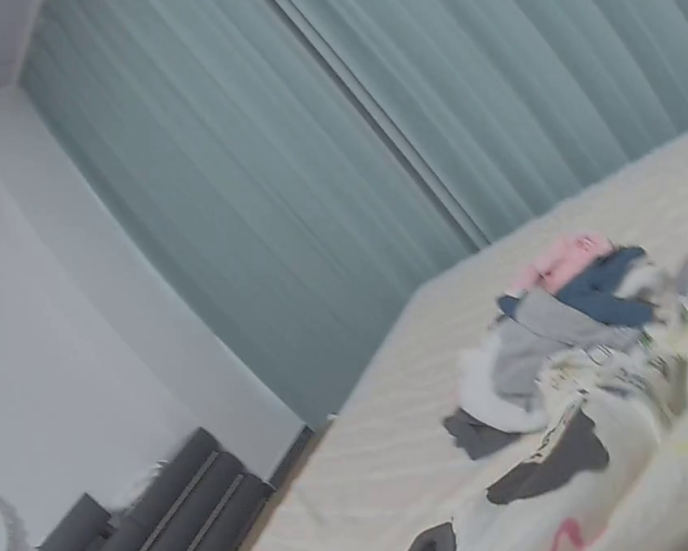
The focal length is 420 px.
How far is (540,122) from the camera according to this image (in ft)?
4.12

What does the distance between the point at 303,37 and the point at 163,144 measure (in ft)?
3.05

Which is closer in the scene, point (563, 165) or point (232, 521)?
point (563, 165)

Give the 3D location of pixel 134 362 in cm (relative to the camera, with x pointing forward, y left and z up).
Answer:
(215.7, 112.2, -43.4)

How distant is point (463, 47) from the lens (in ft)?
4.15

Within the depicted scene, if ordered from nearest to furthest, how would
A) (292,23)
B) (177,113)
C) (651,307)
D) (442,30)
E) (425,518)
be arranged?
(651,307), (425,518), (442,30), (292,23), (177,113)

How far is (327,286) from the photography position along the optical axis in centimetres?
198.9

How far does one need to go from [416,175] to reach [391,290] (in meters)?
0.54

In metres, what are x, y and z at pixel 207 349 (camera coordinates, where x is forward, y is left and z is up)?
(2.425, 0.797, -0.412)

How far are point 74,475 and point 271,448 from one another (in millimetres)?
1084

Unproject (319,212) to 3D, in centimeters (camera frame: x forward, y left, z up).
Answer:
(181.2, 10.6, 26.8)

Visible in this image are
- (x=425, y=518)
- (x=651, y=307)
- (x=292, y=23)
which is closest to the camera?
(x=651, y=307)

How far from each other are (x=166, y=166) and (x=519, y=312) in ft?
6.56

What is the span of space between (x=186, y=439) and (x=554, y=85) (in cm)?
236.3

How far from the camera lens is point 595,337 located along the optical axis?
1.414 ft

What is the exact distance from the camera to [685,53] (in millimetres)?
936

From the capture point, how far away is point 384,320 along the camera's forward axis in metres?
1.95

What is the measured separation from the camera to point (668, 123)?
104.8 centimetres

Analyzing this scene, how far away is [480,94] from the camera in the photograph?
1.31 metres

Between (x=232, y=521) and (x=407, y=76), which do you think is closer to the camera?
(x=407, y=76)

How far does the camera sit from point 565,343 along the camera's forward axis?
1.495 ft

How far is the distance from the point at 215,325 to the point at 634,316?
231.5cm

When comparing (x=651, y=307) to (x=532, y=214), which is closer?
(x=651, y=307)
